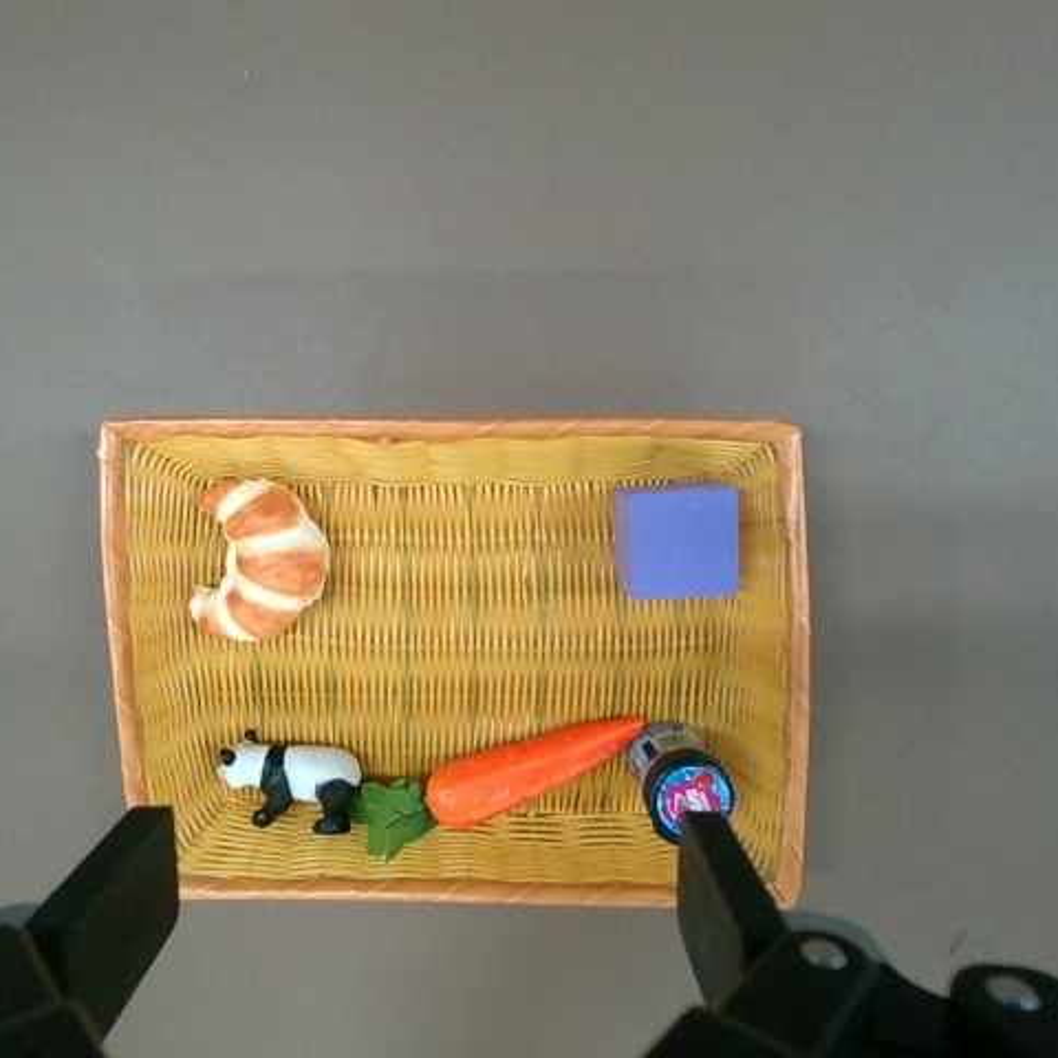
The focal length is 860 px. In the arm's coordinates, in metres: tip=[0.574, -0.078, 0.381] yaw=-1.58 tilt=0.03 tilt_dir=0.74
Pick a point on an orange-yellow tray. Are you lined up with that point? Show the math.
Orange-yellow tray: at (450, 435)
Going straight down, the gripper lands at: (477, 596)
Offset right in the picture ≈ -0.012 m
Offset up in the picture ≈ 0.098 m
Picture right, in the arm's axes = (cos(yaw), sin(yaw)) = (cos(-1.58), sin(-1.58)) = (-0.009, -1.000)
Picture up, in the arm's axes = (-sin(yaw), cos(yaw)) = (1.000, -0.009)
Move = offset right × picture right + offset up × picture up = -0.012 × (-0.009, -1.000) + 0.098 × (1.000, -0.009) = (0.098, 0.011) m
New position = tip + move = (0.574, -0.078) + (0.098, 0.011) = (0.672, -0.067) m
Length of the move = √(0.098² + 0.011²) = 0.099 m
Lined up (within 0.02 m)? 0.099 ≥ 0.02, so no
